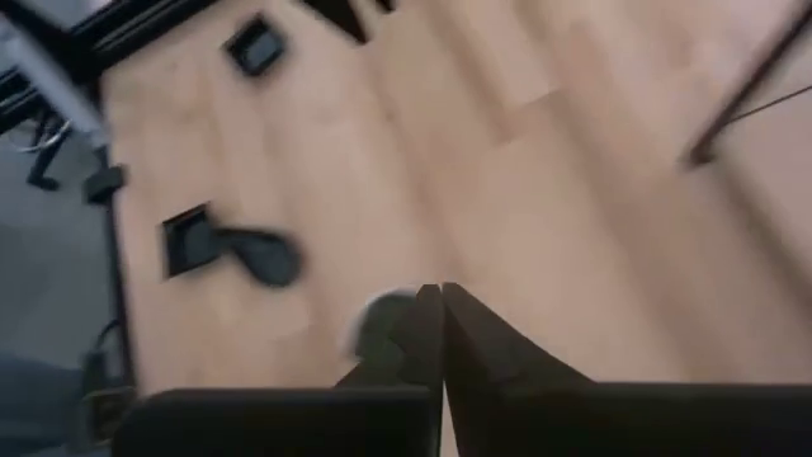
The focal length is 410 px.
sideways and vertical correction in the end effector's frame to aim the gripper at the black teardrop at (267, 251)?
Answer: Left: 13.4 cm, down: 9.2 cm.
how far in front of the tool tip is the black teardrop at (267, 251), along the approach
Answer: About 24.6 cm.
